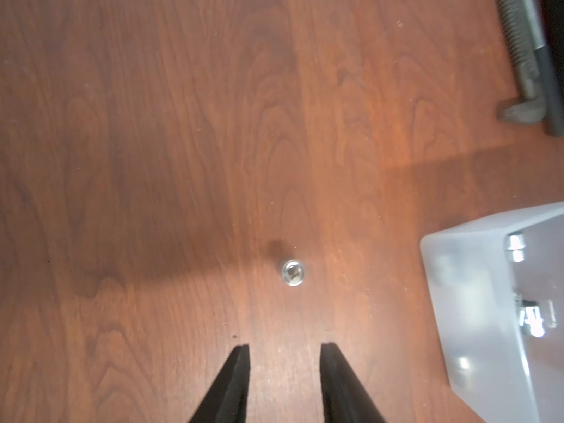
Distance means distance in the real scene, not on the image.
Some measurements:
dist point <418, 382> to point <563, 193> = 23.4 centimetres
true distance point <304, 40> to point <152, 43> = 11.6 centimetres
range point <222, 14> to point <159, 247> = 17.2 centimetres
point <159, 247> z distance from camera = 16.8 centimetres
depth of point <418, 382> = 19.6 centimetres
